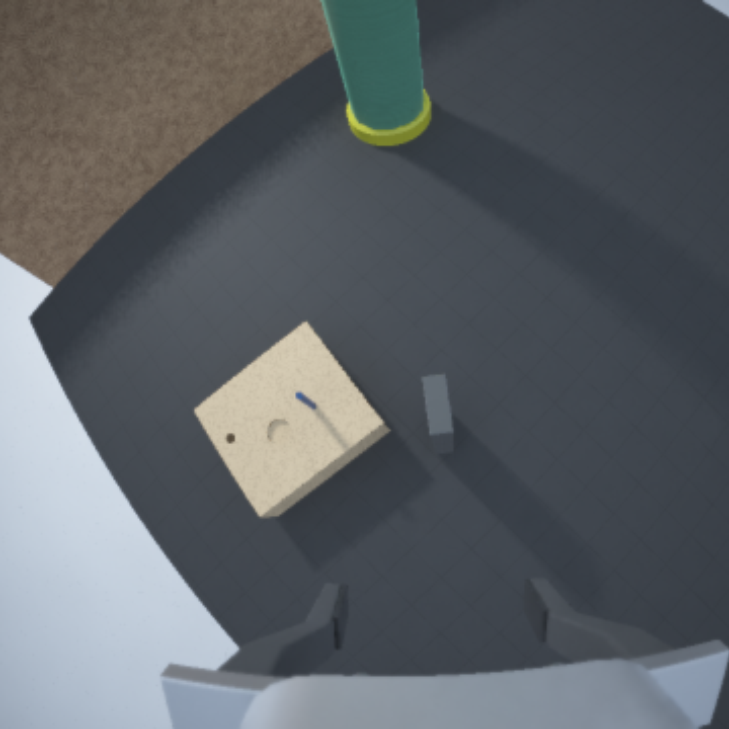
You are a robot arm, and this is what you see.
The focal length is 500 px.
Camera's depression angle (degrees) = 71°
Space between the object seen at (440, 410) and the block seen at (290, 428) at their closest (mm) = 35 millimetres
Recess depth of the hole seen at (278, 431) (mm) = 4 millimetres
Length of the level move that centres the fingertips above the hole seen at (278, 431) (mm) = 153 millimetres
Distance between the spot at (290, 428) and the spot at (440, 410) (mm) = 142 millimetres
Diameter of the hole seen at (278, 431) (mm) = 20 millimetres
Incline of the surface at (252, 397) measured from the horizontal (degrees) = 0°
